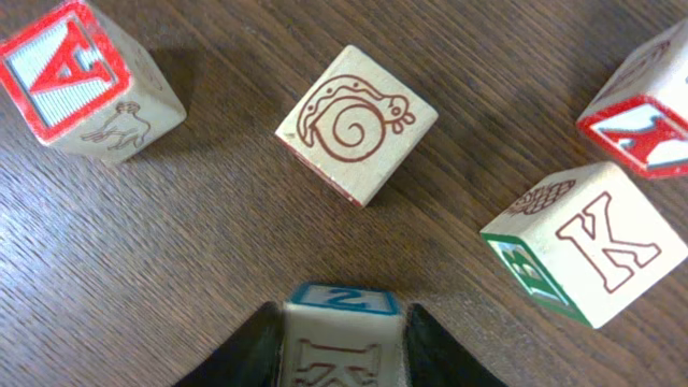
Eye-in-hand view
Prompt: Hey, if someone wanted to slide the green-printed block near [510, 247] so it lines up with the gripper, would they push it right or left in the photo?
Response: Left.

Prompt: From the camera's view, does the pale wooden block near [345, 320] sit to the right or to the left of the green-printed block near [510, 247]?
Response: Left.

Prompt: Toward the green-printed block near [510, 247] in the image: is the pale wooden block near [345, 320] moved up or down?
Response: Up.

